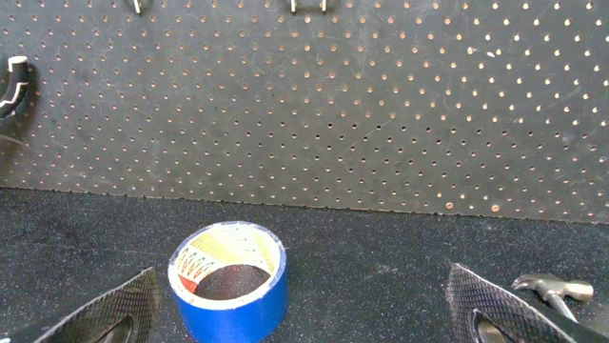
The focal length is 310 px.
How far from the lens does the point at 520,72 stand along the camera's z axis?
262 mm

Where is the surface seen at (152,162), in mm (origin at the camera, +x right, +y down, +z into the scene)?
(-175, -14, 356)

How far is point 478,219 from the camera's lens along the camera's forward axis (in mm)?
321

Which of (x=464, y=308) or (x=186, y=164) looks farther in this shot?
(x=186, y=164)

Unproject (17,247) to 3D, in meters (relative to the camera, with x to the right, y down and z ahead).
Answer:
(-0.287, 0.072, 0.308)

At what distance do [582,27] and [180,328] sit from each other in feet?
1.269

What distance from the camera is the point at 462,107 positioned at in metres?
0.280

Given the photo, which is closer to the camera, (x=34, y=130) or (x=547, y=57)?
(x=547, y=57)

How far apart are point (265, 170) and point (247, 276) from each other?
0.114m

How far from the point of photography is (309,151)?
1.044 ft

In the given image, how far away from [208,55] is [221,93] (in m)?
0.036

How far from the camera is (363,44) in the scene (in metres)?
0.267

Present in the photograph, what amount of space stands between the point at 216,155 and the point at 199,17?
5.27 inches

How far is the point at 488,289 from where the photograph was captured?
0.073 metres

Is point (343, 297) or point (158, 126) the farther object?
point (158, 126)

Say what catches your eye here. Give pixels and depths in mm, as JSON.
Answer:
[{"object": "tape roll", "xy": [229, 280], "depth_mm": 267}]

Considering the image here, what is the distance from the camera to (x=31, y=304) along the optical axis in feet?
0.825

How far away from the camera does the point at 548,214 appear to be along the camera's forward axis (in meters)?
0.315
